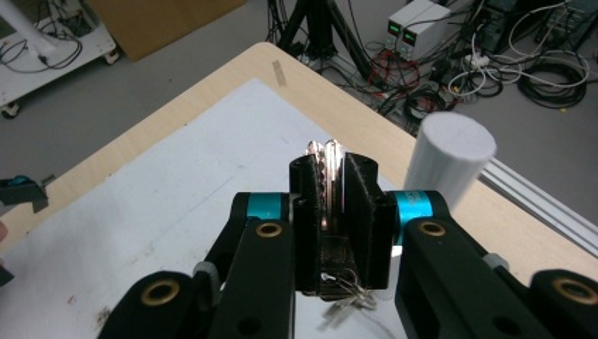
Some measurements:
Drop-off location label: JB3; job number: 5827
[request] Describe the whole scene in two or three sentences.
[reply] A black gripper with blue accents is holding metal keys above a light wooden table partly covered by a white sheet. A white cylinder stands near the table's edge. Beyond the table, the grey floor is cluttered with cables and equipment.
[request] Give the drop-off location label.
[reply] The drop-off location label is JB3.
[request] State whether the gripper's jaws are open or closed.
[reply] Closed around something
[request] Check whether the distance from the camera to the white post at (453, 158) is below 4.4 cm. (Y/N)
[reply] N
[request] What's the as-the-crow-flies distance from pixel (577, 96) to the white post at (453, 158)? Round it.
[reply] Between pixel (577, 96) and the white post at (453, 158), the distance is 146 cm.
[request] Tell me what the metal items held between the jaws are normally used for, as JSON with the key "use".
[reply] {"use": "opening locks"}
